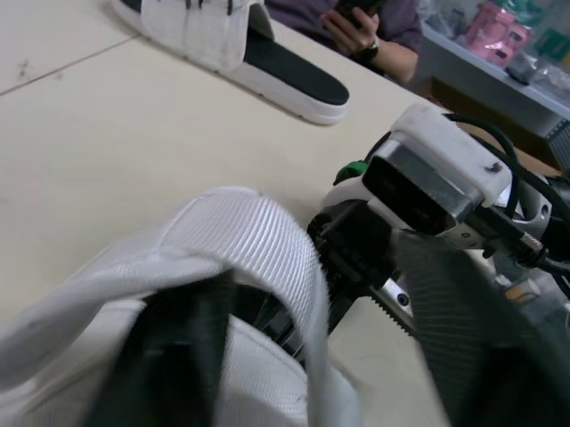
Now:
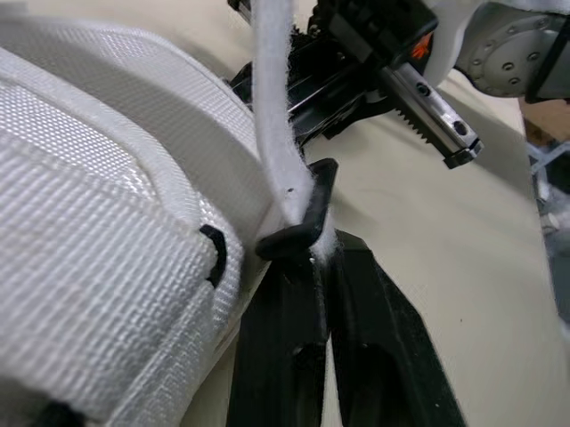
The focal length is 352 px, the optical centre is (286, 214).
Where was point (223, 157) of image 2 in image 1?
[266, 411]
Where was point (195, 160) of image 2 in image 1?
[246, 413]
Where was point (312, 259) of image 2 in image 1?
out of view
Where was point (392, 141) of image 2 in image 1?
hidden
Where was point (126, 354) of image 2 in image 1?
out of view
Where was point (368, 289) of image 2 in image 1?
out of view
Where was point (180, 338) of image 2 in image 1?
out of view
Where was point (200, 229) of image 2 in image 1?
out of view
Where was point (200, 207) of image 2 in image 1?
out of view
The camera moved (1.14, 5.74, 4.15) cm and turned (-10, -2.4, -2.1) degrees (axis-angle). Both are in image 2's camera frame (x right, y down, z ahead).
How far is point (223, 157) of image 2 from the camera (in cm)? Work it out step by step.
In image 1: (266, 411)
Lens distortion: small
Without the rotation = (266, 411) rotated by (10, 2.4, 2.1) degrees = (276, 336)
Shift in y = 336 - 157 = 179 px
Pixels from centre = 336 - 214 = 122 px
Depth = (focal length · move down - pixels from centre · move ahead) / shift = (352 · 5.74 - 122 · 4.15) / 179 = (2020.48 - 506.3) / 179 = 1514.18 / 179 = 8.5 cm
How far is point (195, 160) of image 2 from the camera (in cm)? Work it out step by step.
In image 1: (246, 413)
Lens distortion: small
Without the rotation = (246, 413) rotated by (10, 2.4, 2.1) degrees = (258, 337)
Shift in y = 337 - 160 = 177 px
Pixels from centre = 337 - 214 = 123 px
Depth = (focal length · move down - pixels from centre · move ahead) / shift = (352 · 5.74 - 123 · 4.15) / 177 = (2020.48 - 510.45) / 177 = 1510.03 / 177 = 8.5 cm
